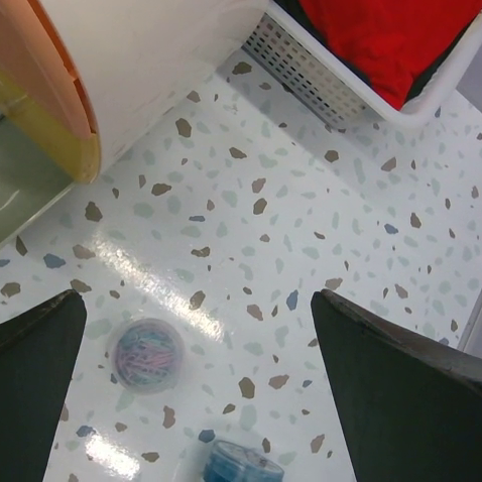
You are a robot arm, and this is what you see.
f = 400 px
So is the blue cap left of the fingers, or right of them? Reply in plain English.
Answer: That's right.
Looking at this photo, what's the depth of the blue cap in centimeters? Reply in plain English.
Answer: The blue cap sits about 31.7 centimeters away.
